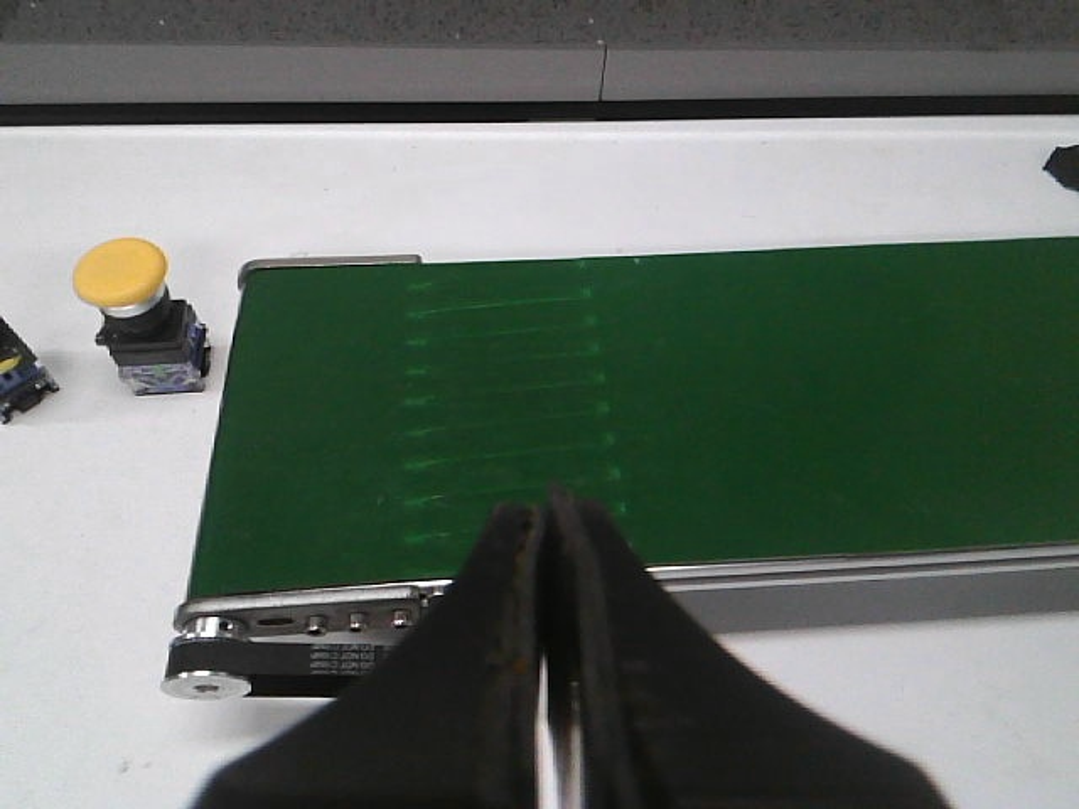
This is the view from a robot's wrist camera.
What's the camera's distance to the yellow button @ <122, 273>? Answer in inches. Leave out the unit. 14
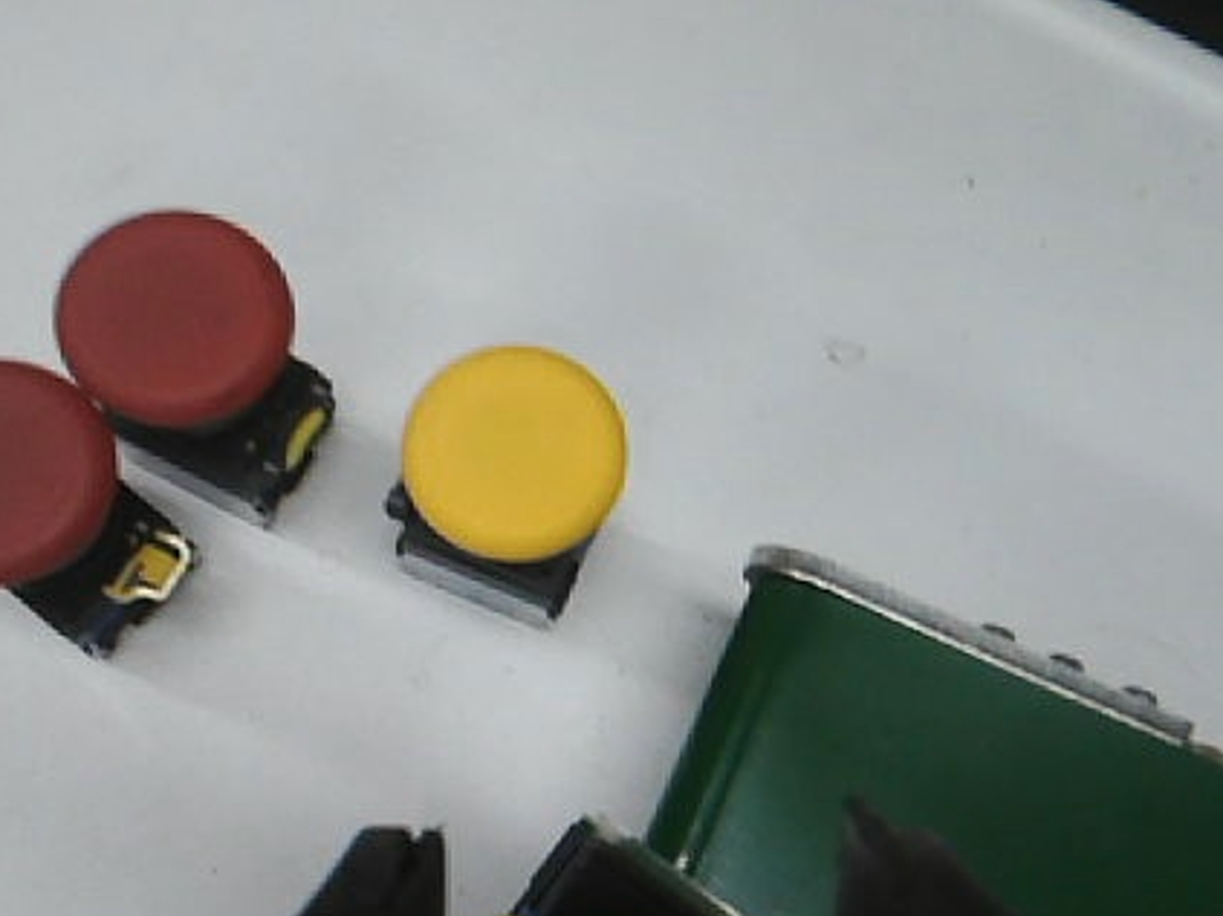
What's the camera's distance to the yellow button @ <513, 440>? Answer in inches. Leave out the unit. 10
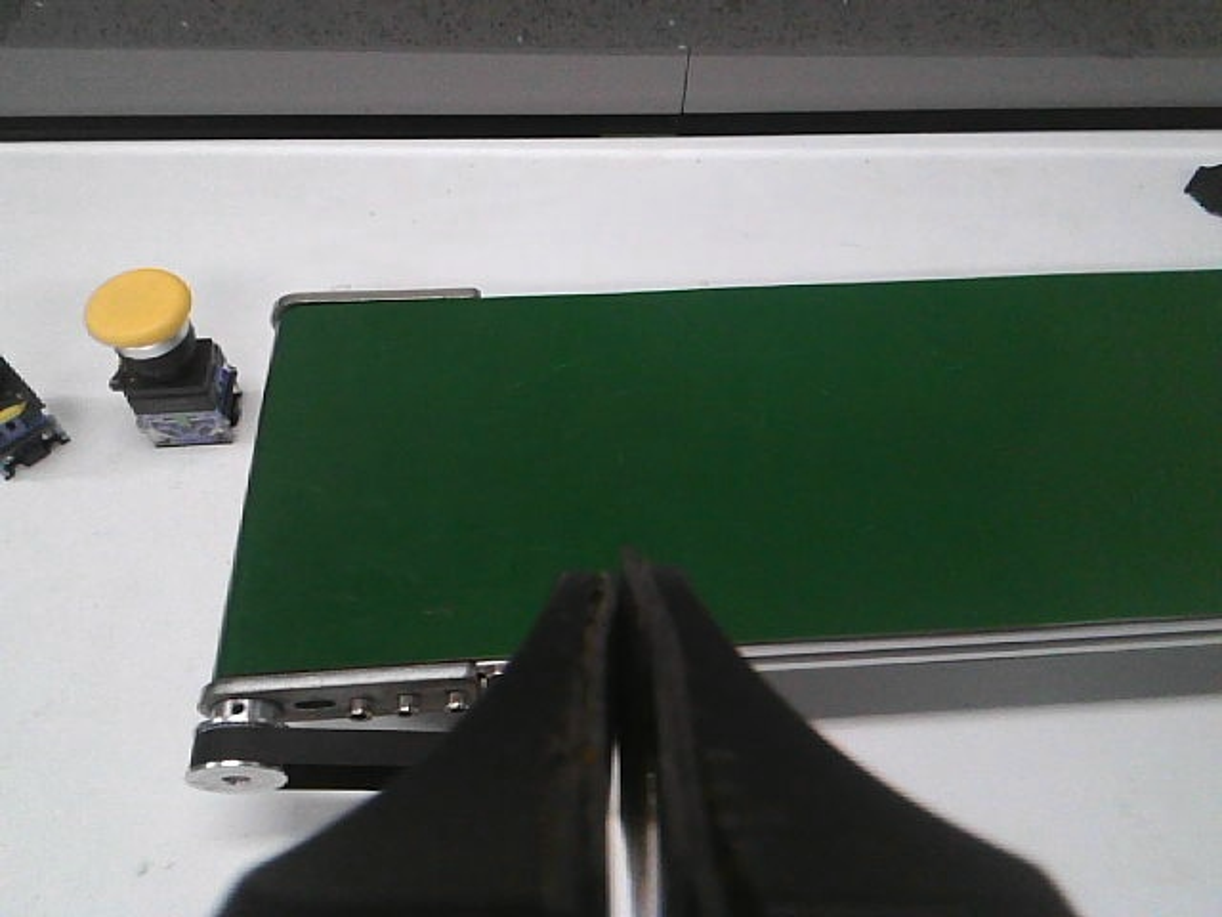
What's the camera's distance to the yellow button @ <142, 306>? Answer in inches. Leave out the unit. 14
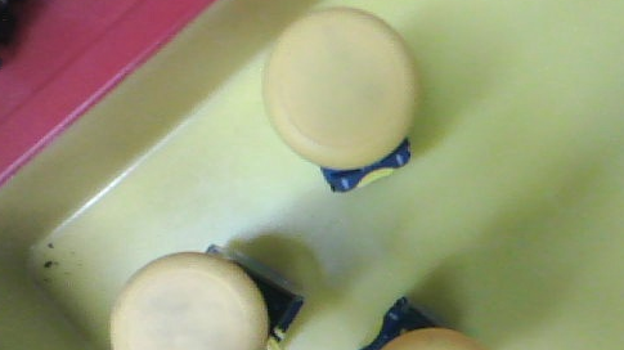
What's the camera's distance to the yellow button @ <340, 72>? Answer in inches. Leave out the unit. 6
